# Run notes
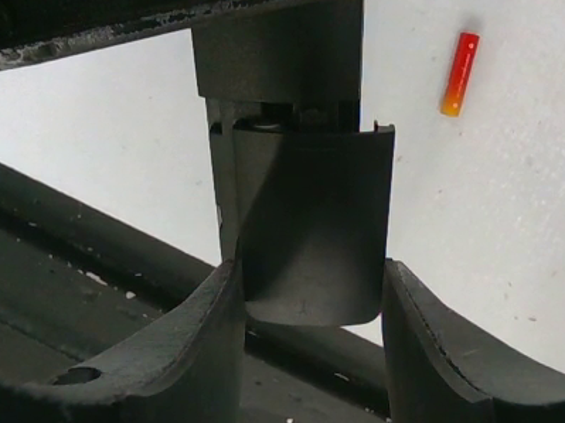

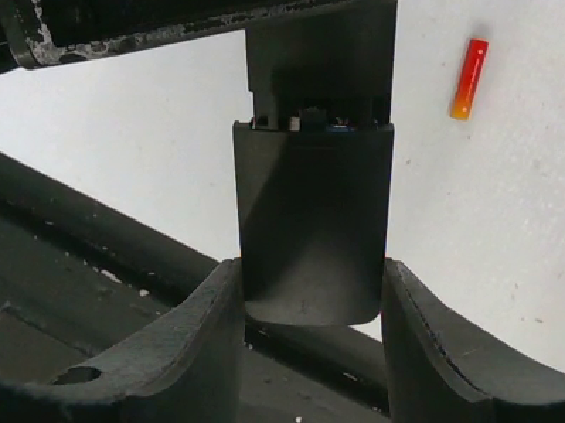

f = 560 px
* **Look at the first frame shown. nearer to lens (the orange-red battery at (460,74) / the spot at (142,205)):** The orange-red battery at (460,74).
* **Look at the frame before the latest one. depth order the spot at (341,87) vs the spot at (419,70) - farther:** The spot at (419,70).
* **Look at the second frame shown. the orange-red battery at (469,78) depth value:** 11.5 in.
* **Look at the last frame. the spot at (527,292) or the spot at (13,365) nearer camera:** The spot at (527,292).
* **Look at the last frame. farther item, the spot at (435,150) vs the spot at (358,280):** The spot at (435,150).
